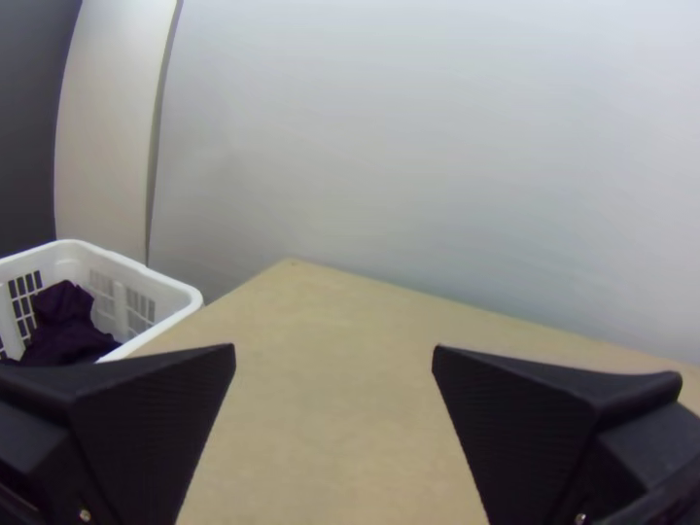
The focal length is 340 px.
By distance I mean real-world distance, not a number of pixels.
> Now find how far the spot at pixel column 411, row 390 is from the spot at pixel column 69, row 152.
1092mm
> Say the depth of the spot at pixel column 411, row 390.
269mm
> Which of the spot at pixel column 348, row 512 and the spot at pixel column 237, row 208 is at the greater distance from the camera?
the spot at pixel column 237, row 208
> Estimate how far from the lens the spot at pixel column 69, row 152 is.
706mm
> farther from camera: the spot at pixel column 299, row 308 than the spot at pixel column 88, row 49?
no
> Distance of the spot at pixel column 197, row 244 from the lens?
679mm
